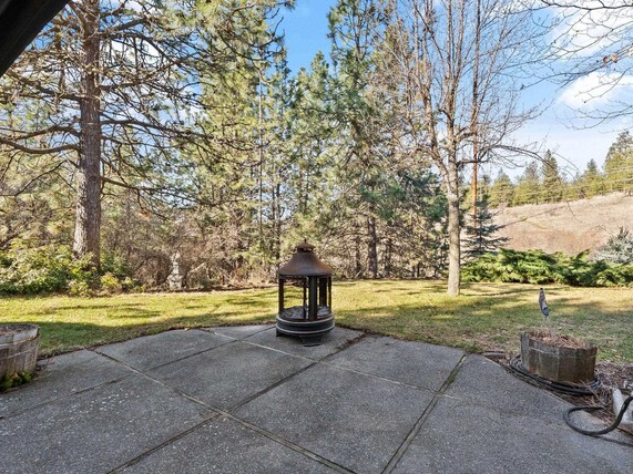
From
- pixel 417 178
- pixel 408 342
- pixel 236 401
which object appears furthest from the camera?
pixel 417 178

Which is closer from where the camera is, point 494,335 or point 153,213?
point 494,335

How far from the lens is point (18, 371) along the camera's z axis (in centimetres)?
258

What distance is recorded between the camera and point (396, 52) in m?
6.60

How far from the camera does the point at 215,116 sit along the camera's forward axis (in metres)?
7.67

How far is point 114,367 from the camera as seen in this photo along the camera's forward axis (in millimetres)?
2923

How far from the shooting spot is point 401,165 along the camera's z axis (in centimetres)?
666

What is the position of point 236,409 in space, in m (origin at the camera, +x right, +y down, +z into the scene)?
(-0.56, 1.21, 2.23)

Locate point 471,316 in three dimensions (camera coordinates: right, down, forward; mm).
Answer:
(2407, 1227, 4814)

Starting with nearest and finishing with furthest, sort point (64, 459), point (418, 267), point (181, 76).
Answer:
point (64, 459), point (181, 76), point (418, 267)

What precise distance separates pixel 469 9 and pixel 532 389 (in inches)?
262

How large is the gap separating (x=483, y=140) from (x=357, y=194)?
392 cm

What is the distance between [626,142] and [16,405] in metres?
9.15

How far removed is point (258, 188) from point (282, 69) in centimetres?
372

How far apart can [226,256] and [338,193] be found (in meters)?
3.87

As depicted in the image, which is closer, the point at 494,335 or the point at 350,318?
the point at 494,335

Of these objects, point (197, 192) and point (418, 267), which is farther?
point (418, 267)

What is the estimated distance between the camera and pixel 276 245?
9550 millimetres

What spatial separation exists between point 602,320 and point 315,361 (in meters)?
4.56

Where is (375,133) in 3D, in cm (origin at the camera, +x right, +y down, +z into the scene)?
(149, -260, 789)

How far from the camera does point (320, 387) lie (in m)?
2.54

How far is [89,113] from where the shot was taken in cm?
651

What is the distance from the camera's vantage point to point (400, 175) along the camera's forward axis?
8.27 meters
